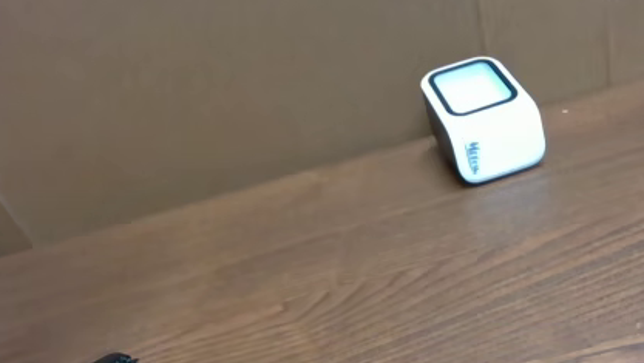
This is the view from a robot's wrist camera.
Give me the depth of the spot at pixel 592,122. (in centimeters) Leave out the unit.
51.5
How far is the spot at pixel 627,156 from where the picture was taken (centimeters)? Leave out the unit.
43.6
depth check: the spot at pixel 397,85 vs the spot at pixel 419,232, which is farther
spot at pixel 397,85
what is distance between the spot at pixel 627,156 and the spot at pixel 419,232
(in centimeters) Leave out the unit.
20.9
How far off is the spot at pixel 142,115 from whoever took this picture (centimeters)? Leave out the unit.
63.9
